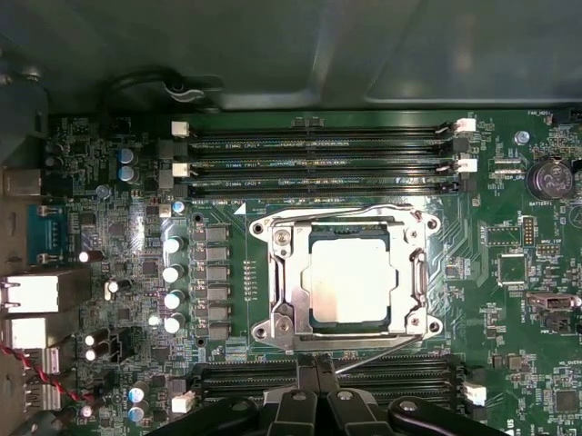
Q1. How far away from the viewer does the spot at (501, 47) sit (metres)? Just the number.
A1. 0.132

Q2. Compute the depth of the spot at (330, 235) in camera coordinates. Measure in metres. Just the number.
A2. 0.188

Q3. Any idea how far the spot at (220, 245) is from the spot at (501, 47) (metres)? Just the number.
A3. 0.150

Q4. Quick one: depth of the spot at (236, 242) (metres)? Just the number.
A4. 0.192

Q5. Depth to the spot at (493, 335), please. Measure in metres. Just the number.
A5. 0.195

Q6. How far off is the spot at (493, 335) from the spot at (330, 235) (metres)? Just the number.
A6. 0.106

